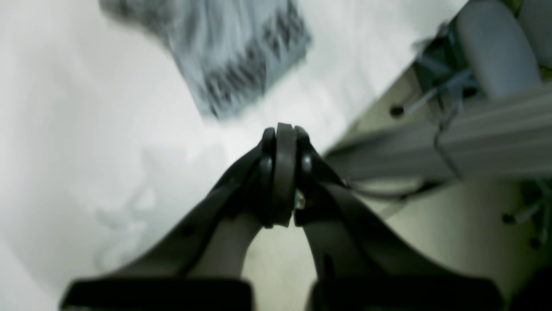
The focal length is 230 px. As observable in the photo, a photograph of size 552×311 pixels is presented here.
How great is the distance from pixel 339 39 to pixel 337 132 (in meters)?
0.160

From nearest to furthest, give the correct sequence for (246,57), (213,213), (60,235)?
1. (213,213)
2. (60,235)
3. (246,57)

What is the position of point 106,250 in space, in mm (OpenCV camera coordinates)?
(-181, 96, 241)

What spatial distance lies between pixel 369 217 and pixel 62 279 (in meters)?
0.304

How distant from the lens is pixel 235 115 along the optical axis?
1.009 feet

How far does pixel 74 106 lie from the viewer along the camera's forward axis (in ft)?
0.814

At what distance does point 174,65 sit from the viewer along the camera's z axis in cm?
28.8

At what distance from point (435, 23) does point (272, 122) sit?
1.425ft

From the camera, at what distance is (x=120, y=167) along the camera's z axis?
0.842 ft

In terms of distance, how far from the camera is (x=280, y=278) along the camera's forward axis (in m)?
1.080

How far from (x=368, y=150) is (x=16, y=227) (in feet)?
1.358

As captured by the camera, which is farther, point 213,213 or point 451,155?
point 451,155

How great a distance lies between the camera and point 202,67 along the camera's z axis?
0.299 metres

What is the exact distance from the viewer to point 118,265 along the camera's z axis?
242mm

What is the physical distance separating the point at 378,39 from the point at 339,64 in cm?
11.0

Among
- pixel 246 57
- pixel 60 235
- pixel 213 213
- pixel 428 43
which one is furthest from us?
pixel 428 43

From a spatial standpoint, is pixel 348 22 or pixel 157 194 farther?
pixel 348 22

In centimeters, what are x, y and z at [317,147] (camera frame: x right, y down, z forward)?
(5.3, -1.5, 34.0)

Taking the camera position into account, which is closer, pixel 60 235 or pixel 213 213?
pixel 213 213

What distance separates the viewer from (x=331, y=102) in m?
0.360

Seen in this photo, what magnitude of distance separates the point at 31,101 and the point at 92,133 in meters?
0.062

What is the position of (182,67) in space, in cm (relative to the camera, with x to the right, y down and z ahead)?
(-12.3, -11.3, 29.1)

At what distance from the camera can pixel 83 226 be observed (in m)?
0.237
